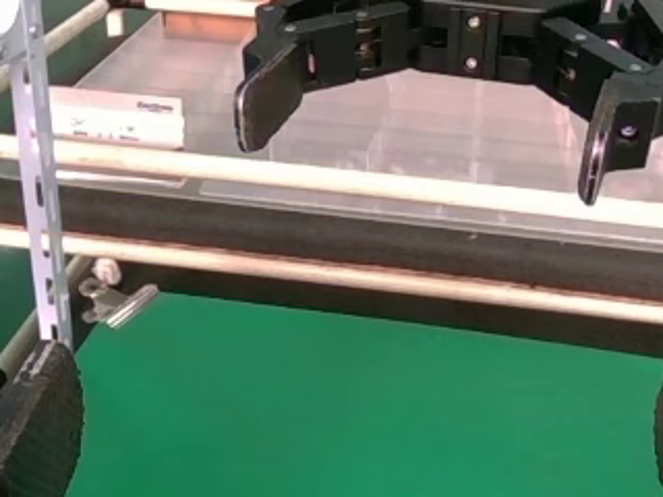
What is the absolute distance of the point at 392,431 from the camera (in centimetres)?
70.9

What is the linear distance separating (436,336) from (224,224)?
31.8 cm

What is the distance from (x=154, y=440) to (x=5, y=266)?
163.9 centimetres

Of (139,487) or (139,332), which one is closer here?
(139,487)

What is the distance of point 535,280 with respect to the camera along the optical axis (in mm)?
992

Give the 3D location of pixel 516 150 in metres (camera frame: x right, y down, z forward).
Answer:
(0.247, -0.129, 1.219)

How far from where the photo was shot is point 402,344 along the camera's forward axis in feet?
2.684

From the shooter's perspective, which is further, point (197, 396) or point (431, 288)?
point (431, 288)

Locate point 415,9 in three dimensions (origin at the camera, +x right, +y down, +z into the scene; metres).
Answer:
(0.027, -0.078, 0.304)

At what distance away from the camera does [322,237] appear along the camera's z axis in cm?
102.8

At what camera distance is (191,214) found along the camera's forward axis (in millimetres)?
1044

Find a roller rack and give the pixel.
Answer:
(419, 212)

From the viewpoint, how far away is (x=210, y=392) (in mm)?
741

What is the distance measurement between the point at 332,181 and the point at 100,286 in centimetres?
35.1

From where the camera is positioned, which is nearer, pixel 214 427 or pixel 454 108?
pixel 214 427

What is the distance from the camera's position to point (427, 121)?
4.245 ft

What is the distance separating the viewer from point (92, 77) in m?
1.313

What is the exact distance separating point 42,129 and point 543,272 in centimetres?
55.0
